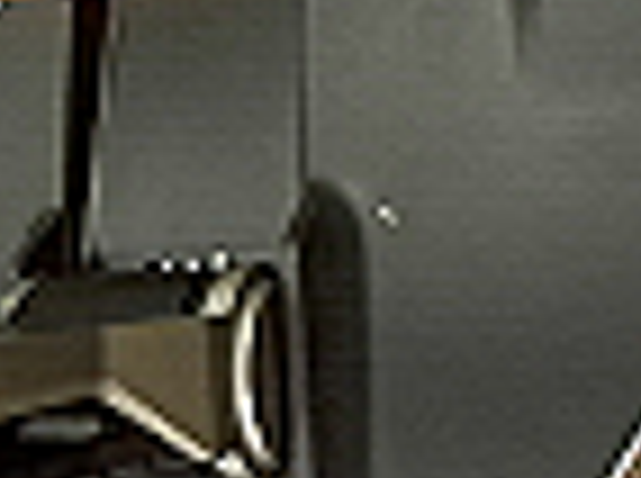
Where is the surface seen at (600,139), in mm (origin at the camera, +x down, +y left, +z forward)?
(-53, -145, 466)

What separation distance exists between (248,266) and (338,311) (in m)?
0.069

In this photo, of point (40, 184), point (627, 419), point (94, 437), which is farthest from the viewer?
point (40, 184)

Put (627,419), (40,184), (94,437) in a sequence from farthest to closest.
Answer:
(40,184) > (627,419) > (94,437)

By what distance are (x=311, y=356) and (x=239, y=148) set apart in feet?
0.564

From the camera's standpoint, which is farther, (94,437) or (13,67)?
(13,67)

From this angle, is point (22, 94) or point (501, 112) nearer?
point (501, 112)

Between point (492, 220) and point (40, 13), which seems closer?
point (492, 220)

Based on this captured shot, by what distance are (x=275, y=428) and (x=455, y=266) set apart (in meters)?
0.136

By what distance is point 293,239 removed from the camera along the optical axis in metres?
0.473

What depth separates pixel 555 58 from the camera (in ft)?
1.569

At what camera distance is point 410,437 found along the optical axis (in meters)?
0.469

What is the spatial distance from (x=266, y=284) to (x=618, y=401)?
7.29 inches

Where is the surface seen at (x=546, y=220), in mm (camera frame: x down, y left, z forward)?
(-10, -118, 469)

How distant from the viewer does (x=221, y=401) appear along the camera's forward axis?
1.369ft

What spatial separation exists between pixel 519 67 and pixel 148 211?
271mm

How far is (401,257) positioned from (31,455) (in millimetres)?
240

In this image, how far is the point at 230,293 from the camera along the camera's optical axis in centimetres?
43.5

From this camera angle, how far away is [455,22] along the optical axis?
1.634 feet

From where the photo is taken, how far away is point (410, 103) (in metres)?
0.499

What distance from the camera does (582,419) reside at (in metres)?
0.447

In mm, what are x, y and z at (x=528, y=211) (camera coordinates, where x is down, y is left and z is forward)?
(-15, -110, 472)

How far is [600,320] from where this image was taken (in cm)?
45.3
